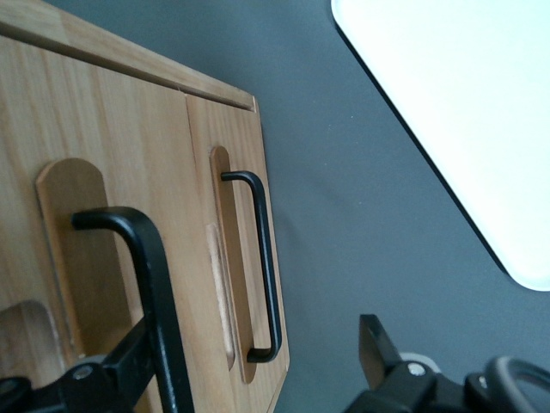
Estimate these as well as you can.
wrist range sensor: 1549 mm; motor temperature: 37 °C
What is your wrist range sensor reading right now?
My wrist range sensor reads 1549 mm.
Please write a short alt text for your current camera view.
Close, tilted view of light wooden furniture with black handles, beside a bright white panel on a grey-blue background.
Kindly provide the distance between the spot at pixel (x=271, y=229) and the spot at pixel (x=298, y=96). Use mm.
159 millimeters
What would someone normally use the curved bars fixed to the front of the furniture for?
They are handles, normally gripped to pull open the part of the furniture they're attached to.
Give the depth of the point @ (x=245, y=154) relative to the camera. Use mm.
330 millimeters
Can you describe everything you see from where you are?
On the left I see a piece of light wooden furniture with two black handles, each mounted over a browner strip with rounded ends. Behind it is a plain grey-blue surface, with a bright white panel with rounded corners at the upper right. Dark parts that look like my gripper reach in along the bottom edge.
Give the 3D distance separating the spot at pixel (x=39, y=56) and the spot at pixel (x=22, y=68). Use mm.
11 millimeters
